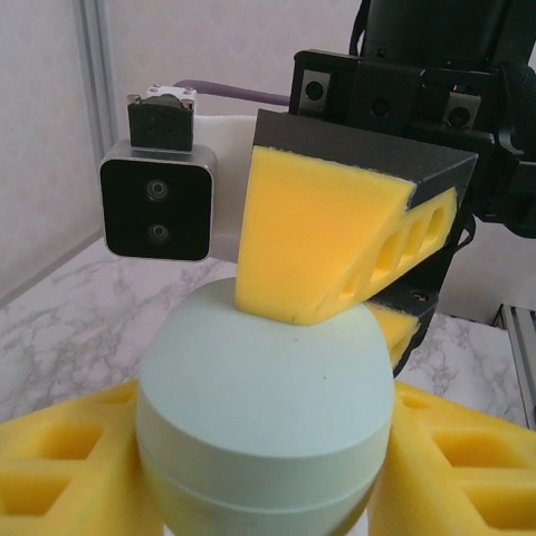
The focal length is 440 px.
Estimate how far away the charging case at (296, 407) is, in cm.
6.0
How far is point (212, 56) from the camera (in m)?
0.667
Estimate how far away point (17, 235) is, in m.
0.663
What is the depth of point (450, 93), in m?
0.131
